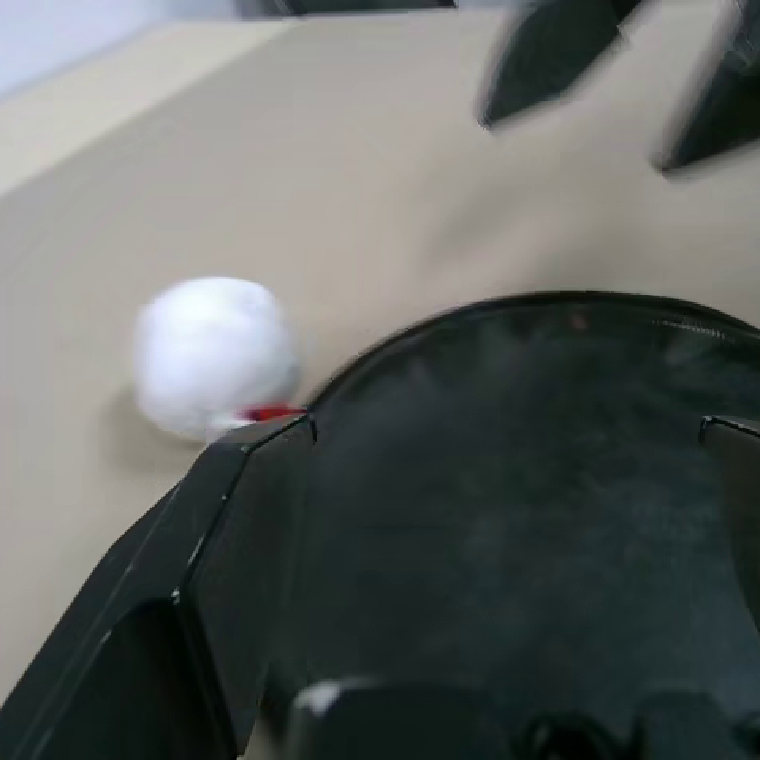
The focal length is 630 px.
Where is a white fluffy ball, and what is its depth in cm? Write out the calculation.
Position in the image: (214, 341)
Edges: (136, 389), (286, 321)
Span in the image = √((286 - 136)² + (389 - 321)²) = 165 px
Real span ≈ 5.7 cm
Depth = focal length · real span / span in the image = 630 · 5.7 / 165 = 21.8 cm
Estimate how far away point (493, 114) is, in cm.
18.2
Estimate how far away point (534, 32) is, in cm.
17.5
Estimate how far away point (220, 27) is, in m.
0.76
